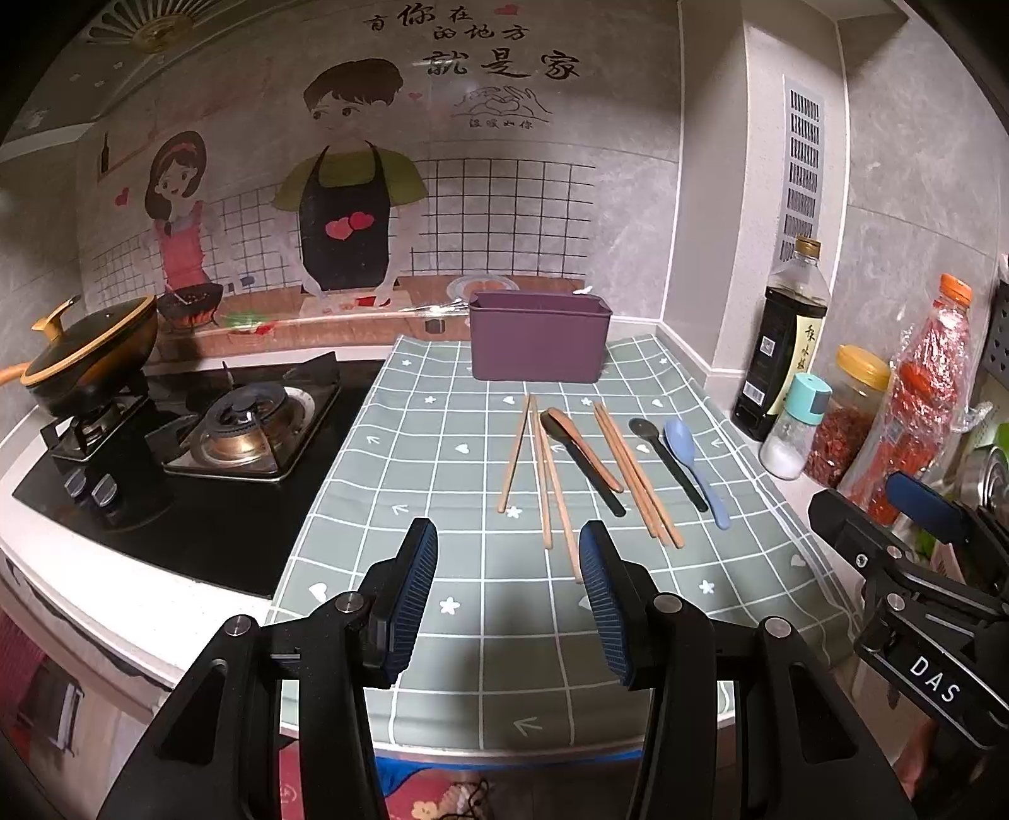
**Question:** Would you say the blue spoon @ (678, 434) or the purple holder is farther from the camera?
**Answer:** The purple holder

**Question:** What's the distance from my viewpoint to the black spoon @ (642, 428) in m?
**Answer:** 0.447 m

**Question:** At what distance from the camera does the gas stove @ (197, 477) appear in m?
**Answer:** 0.332 m

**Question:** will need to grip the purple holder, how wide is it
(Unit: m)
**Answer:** 0.181 m

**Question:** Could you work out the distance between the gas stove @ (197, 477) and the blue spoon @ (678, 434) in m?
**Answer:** 0.549 m

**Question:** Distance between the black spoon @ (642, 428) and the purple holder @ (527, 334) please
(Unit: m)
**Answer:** 0.190 m

